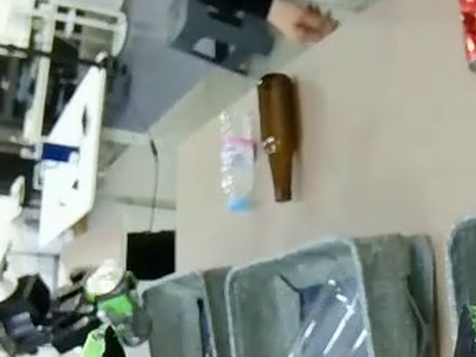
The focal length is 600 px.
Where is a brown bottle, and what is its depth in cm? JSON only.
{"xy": [277, 93], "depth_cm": 87.9}
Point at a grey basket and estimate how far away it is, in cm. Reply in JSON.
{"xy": [392, 268], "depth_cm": 58.7}
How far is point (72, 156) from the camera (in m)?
2.25
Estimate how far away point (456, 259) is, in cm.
46.2
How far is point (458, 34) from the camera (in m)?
0.61
